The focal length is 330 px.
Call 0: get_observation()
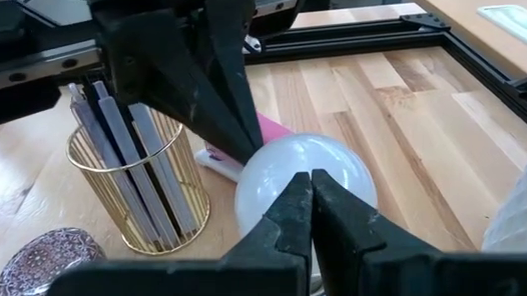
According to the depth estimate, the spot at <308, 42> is 48 centimeters from the camera.
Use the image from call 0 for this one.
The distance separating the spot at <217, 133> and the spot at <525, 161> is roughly 31 centimeters.
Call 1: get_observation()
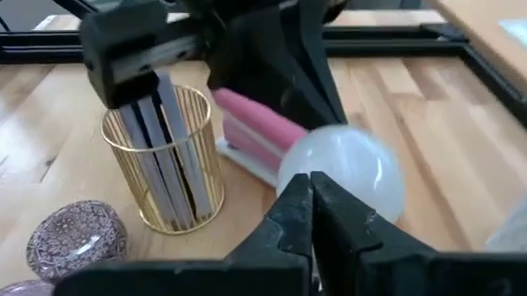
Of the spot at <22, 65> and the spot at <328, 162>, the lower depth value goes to the spot at <328, 162>.
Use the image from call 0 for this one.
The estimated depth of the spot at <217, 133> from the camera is 15 centimeters.
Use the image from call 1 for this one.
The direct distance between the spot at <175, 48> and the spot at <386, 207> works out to 12 centimeters.
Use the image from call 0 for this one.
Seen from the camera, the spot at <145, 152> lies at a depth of 25 centimeters.
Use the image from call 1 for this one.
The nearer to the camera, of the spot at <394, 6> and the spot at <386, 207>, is the spot at <386, 207>.
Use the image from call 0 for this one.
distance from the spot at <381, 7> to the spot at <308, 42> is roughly 21 centimeters
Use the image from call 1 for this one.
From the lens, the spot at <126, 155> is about 22 centimeters away.
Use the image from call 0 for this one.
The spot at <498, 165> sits 30 centimeters from the camera.
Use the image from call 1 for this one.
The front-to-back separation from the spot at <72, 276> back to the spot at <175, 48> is 12 centimeters.
